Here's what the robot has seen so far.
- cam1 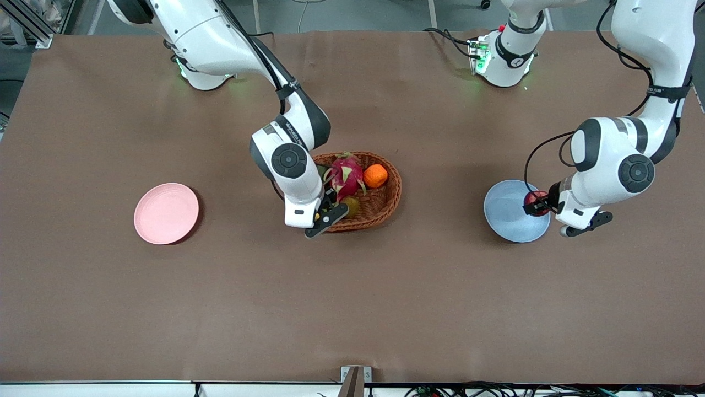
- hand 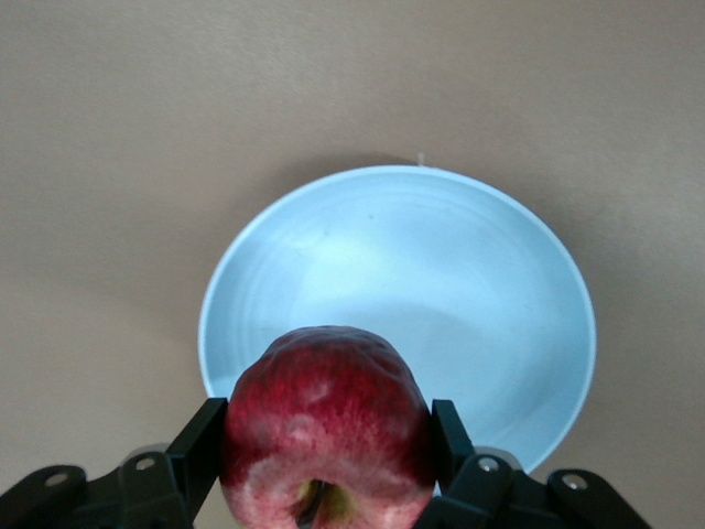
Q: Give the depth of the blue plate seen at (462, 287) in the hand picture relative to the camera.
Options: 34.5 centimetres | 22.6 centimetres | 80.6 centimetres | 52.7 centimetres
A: 22.6 centimetres
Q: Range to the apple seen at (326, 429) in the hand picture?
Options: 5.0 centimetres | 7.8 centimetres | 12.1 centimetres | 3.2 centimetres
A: 12.1 centimetres
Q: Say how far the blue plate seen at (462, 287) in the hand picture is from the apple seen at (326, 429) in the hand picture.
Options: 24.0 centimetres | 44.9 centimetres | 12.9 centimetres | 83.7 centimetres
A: 12.9 centimetres
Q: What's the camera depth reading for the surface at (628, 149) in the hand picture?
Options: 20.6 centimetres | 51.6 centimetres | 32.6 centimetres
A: 20.6 centimetres
